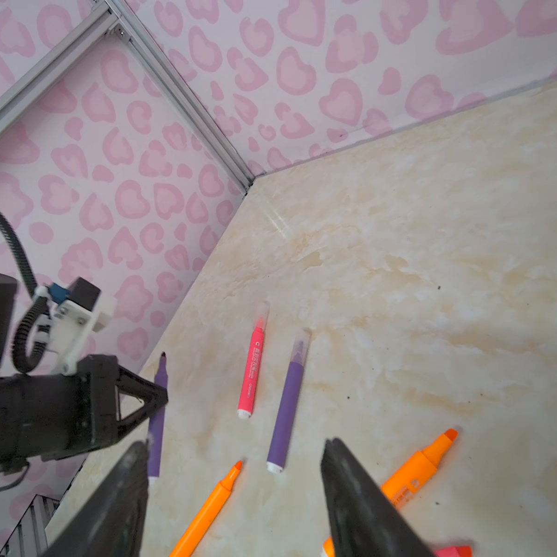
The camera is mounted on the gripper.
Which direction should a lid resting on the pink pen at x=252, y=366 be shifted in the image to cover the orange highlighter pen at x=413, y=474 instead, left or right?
right
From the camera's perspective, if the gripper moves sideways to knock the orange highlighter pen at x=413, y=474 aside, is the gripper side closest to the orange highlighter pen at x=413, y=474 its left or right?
right
